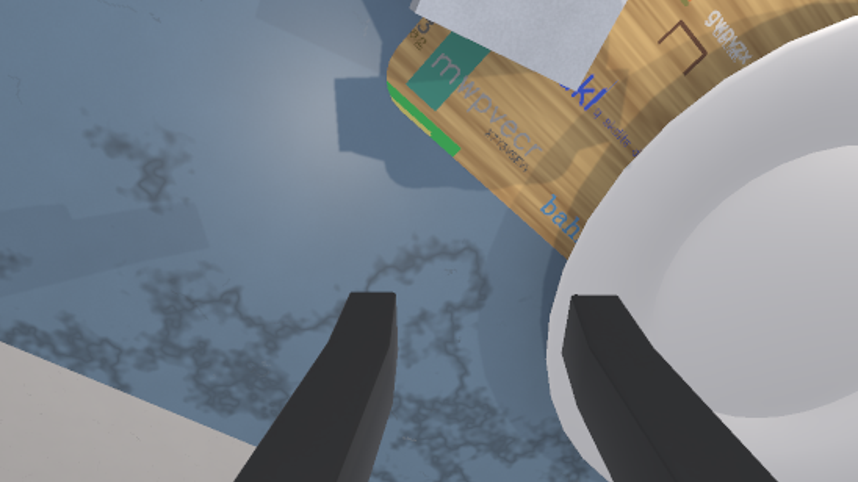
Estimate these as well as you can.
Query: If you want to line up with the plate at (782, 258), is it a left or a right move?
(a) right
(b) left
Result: a
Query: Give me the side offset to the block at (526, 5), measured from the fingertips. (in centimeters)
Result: right by 1.2 centimeters
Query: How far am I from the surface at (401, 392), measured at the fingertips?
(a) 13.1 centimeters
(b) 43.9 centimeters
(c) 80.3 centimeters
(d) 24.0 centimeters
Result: a
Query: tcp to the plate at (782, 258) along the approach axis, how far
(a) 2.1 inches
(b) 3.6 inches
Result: b
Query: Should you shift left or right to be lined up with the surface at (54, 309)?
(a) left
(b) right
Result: a
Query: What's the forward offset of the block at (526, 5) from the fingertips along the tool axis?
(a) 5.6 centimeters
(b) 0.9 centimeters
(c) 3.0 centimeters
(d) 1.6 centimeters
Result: a
